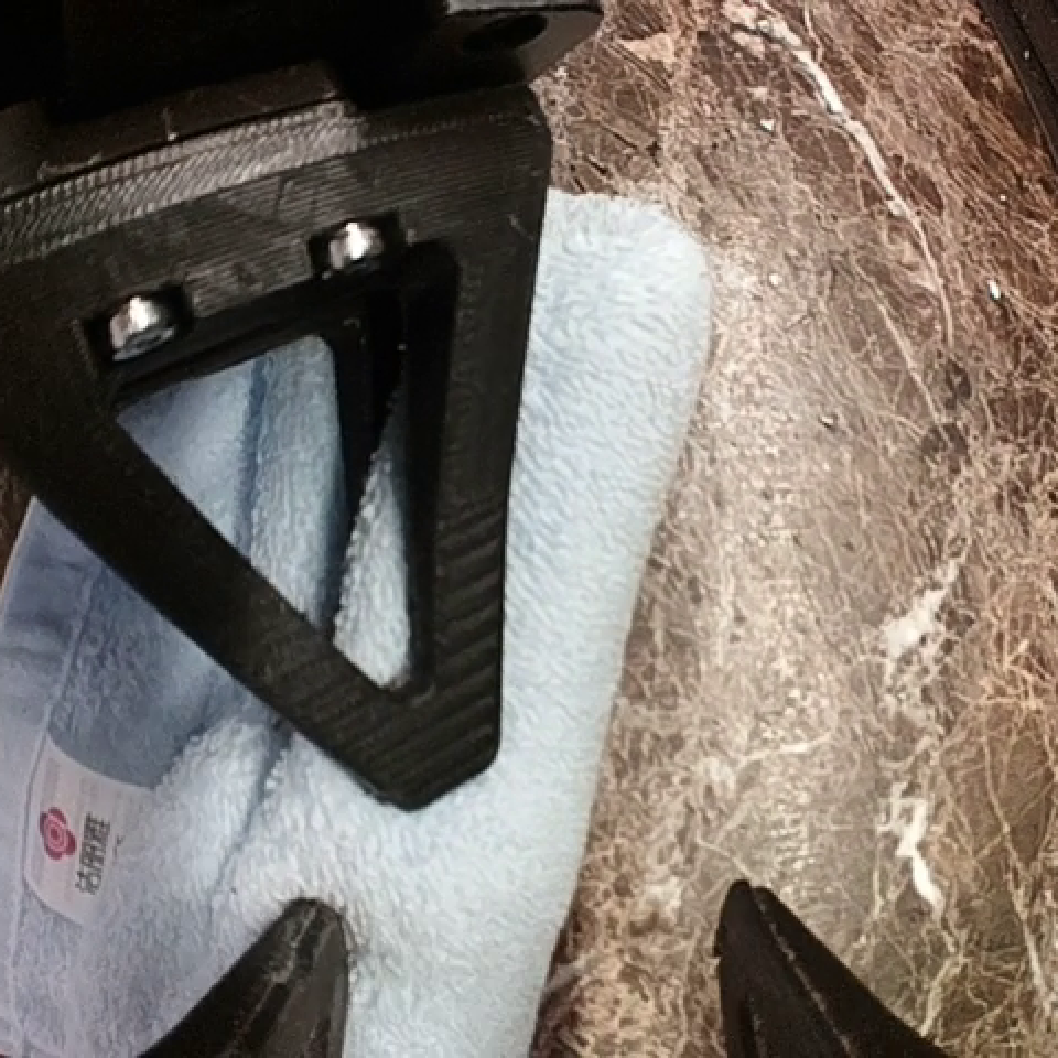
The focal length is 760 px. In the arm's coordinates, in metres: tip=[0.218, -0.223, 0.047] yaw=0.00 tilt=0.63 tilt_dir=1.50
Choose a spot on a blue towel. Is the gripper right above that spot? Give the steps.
Blue towel: pixel (139, 816)
Going straight down, the gripper lands at: (533, 932)
Offset right in the picture ~ -0.059 m
Offset up in the picture ~ 0.013 m
Picture right, in the arm's axes = (cos(yaw), sin(yaw)) = (cos(0.00), sin(0.00)) = (1.000, 0.000)
Picture up, in the arm's axes = (-sin(yaw), cos(yaw)) = (0.000, 1.000)
Move = offset right * picture right + offset up * picture up = -0.059 * (1.000, 0.000) + 0.013 * (0.000, 1.000) = (-0.059, 0.013) m
Goal = tip + move = (0.218, -0.223) + (-0.059, 0.013) = (0.159, -0.210) m
Distance to move = sqrt((-0.059)**2 + 0.013**2) = 0.060 m
Lined up (within 0.02 m)? 0.060 >= 0.02, so no
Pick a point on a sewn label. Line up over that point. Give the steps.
Sewn label: pixel (84, 810)
Going straight down, the gripper lands at: (533, 932)
Offset right in the picture ~ -0.069 m
Offset up in the picture ~ 0.013 m
Picture right, in the arm's axes = (cos(yaw), sin(yaw)) = (cos(0.00), sin(0.00)) = (1.000, 0.000)
Picture up, in the arm's axes = (-sin(yaw), cos(yaw)) = (0.000, 1.000)
Move = offset right * picture right + offset up * picture up = -0.069 * (1.000, 0.000) + 0.013 * (0.000, 1.000) = (-0.069, 0.013) m
Goal = tip + move = (0.218, -0.223) + (-0.069, 0.013) = (0.149, -0.210) m
Distance to move = sqrt((-0.069)**2 + 0.013**2) = 0.070 m
Lined up to begin with (within 0.02 m)? 0.070 >= 0.02, so no
